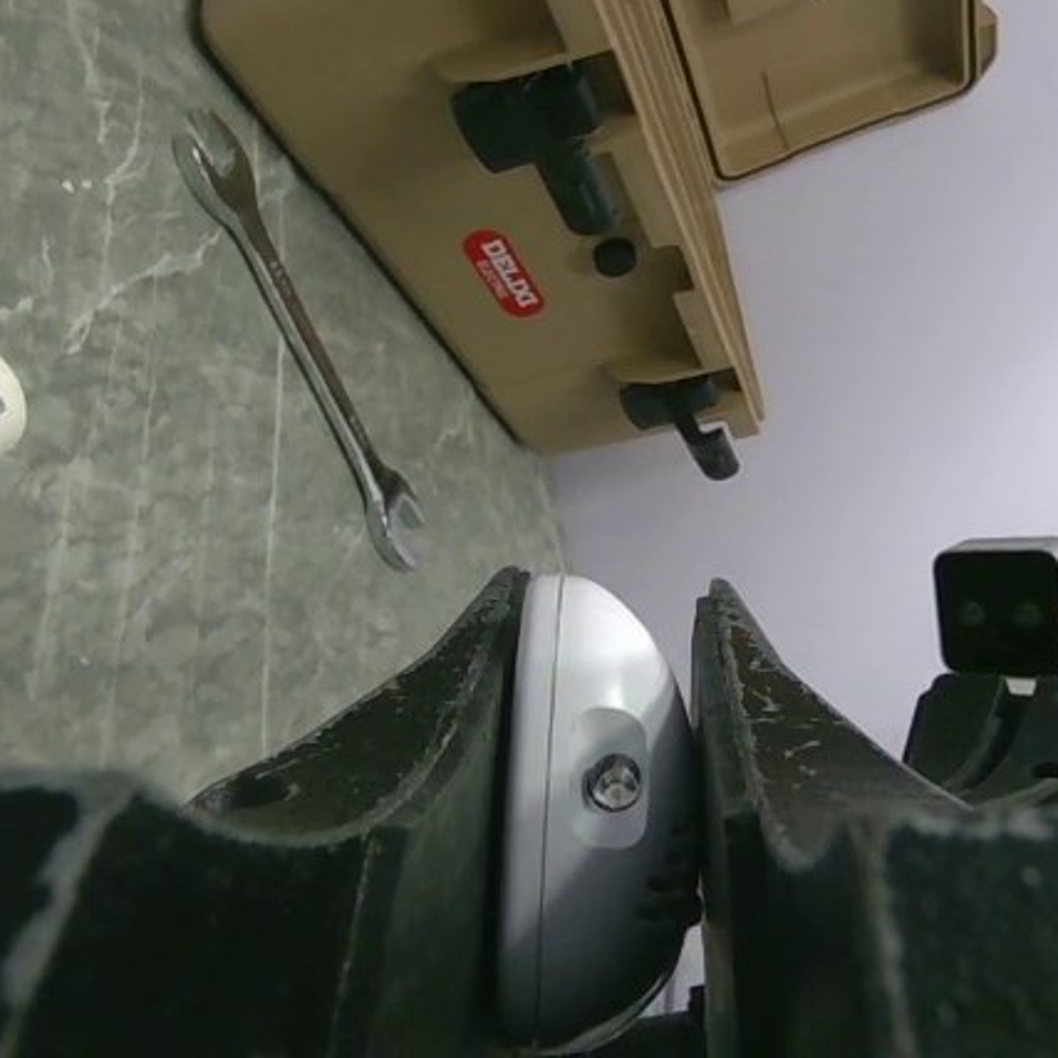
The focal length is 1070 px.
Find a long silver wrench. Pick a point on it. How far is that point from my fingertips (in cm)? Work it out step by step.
Where the fingertips would meet: at (624, 596), depth: about 14.9 cm
Long silver wrench: at (214, 167), depth: about 44.0 cm
Ahead = object depth - fingertip depth = 44.0 - 14.9 = 29.1 cm
Right of the fingertips: about -18.2 cm
Down from the fingertips: about -14.3 cm
Total distance = sqrt(ahead^2 + right^2 + down^2) = sqrt(29.1^2 + (-18.2)^2 + (-14.3)^2) = 37.2 cm
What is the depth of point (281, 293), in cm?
46.9
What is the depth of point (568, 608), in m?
0.120
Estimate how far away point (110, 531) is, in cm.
32.8
